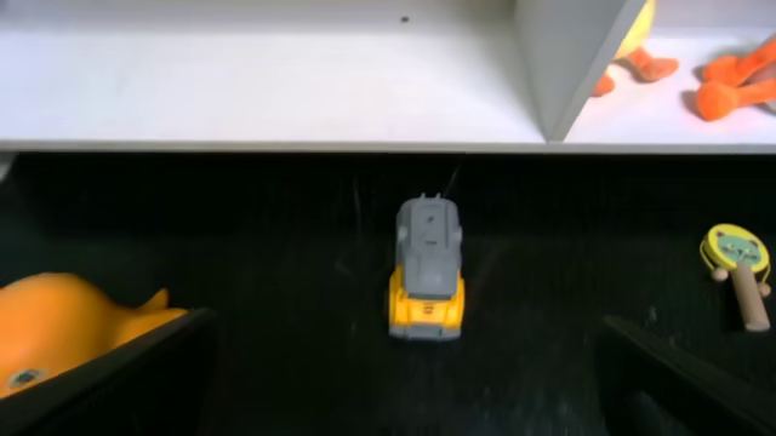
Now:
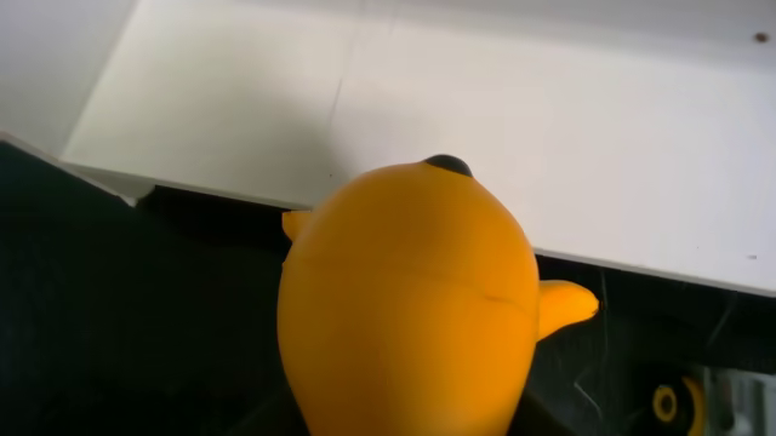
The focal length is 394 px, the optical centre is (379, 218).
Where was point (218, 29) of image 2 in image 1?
[41, 48]
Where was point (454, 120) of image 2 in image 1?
[206, 81]
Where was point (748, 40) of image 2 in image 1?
[395, 23]
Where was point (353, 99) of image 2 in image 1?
[137, 78]
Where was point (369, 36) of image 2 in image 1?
[153, 43]
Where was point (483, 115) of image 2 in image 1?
[225, 76]
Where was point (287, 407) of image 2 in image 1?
on the gripper
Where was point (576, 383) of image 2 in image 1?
[335, 260]
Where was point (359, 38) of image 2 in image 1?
[146, 44]
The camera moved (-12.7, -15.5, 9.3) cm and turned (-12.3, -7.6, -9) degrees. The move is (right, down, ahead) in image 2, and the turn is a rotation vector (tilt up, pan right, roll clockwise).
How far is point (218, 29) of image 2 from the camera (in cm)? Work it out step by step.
Same point in image 1: (41, 48)
Lens distortion: small
Without the rotation = (41, 48) rotated by (12.3, 7.6, 9) degrees = (123, -92)
Parallax in y = -92 - 29 = -121 px
Pixels from centre = -92 - 218 = -310 px
Depth = (focal length * move down - pixels from centre * move ahead) / parallax = (394 * (-15.5) - (-310) * 9.3) / (-121) = (-6107 - (-2883)) / (-121) = -3224 / (-121) = 26.6 cm
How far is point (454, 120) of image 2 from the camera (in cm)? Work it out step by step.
Same point in image 1: (206, 81)
Lens distortion: small
Without the rotation = (206, 81) rotated by (12.3, 7.6, 9) degrees = (281, -38)
Parallax in x = 281 - 454 = -173 px
Pixels from centre = 281 - 379 = -98 px
Depth = (focal length * move right - pixels from centre * move ahead) / parallax = (394 * (-12.7) - (-98) * 9.3) / (-173) = (-5003.8 - (-911.4)) / (-173) = -4092.4 / (-173) = 23.7 cm
